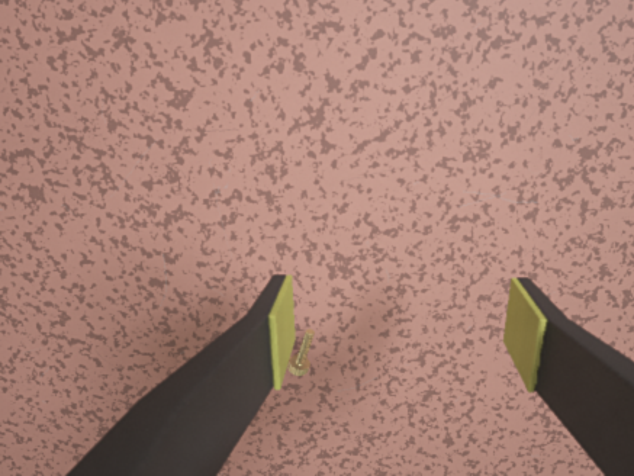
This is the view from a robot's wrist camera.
Prompt: What is the two-direction offset between the gripper axis and the bolt @ (301, 359)? Reply in plain English.
Response: The offset is 48 mm to the left and 76 mm down.

Prompt: What is the two-direction offset between the gripper axis and the spot at pixel (585, 119)? Reply in plain English.
Response: The offset is 92 mm to the right and 53 mm up.

Prompt: Relative to my gripper, is the spot at pixel (505, 234) on the left or the right? Reply in plain English.
Response: Right, as far as I can tell.

Prompt: how far in front of the tool tip is the bolt @ (301, 359), along the approach
Reply in plain English.
Response: It's 68 mm.

Prompt: How far should the end effector advance along its axis to be level with the spot at pixel (505, 234)? Reply in plain English.
Response: Looks like 77 mm.

Prompt: Along the gripper's pointing direction, how far is the fingertip plane from the spot at pixel (140, 230)? Reply in plain English.
Response: About 77 mm along the axis.

